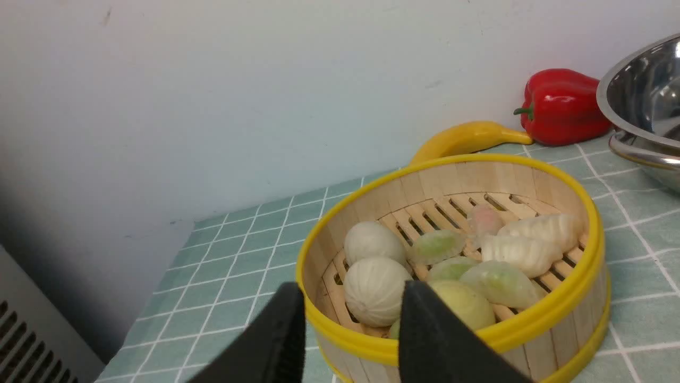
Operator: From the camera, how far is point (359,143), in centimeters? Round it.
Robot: About 58 cm.
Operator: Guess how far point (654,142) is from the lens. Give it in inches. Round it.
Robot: About 13 in.
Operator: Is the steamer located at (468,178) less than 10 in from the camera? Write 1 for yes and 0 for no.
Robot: 0
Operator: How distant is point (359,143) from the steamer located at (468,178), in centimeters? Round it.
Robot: About 19 cm.
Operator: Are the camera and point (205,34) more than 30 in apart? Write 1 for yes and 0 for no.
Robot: 0
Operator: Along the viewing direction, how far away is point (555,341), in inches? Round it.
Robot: About 10 in.
